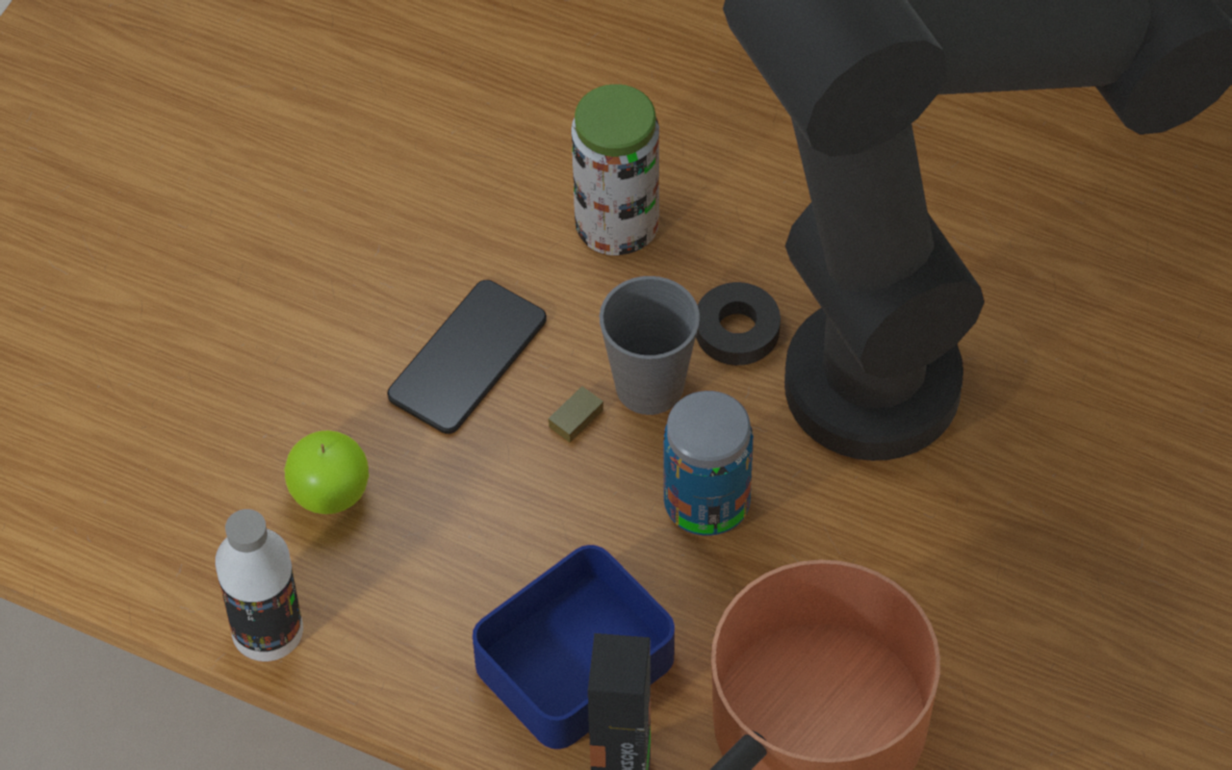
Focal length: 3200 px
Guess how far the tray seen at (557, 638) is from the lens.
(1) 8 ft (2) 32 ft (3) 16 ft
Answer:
1
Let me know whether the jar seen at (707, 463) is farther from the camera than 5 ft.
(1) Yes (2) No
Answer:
1
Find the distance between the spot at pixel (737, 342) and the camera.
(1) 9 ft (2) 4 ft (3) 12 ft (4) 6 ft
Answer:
1
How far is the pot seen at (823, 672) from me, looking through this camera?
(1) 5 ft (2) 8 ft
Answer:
2
